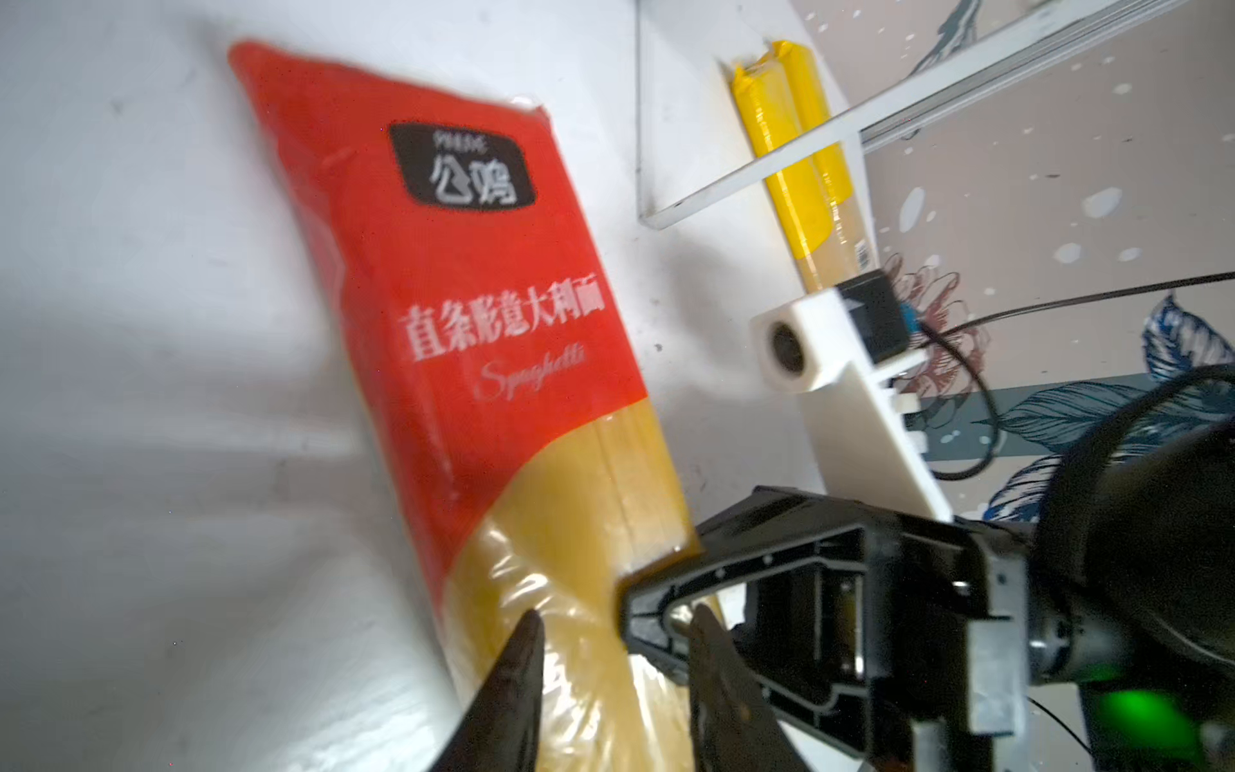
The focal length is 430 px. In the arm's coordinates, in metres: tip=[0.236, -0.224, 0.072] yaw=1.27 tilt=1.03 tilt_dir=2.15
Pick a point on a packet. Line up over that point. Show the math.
Packet: pixel (468, 267)
Where the gripper would land: (522, 604)
Error right in the picture ~ -0.022 m
Error up in the picture ~ 0.083 m
Picture right, in the arm's axes = (cos(yaw), sin(yaw)) = (cos(1.27), sin(1.27)) = (0.296, 0.955)
Picture up, in the arm's axes = (-sin(yaw), cos(yaw)) = (-0.955, 0.296)
Move = error right * picture right + error up * picture up = -0.022 * (0.296, 0.955) + 0.083 * (-0.955, 0.296) = (-0.086, 0.004) m
Target = tip + move = (0.236, -0.224) + (-0.086, 0.004) = (0.150, -0.220) m
Length of the move = sqrt((-0.086)**2 + 0.004**2) = 0.086 m
Lined up before moving (within 0.02 m)? 0.086 >= 0.02, so no
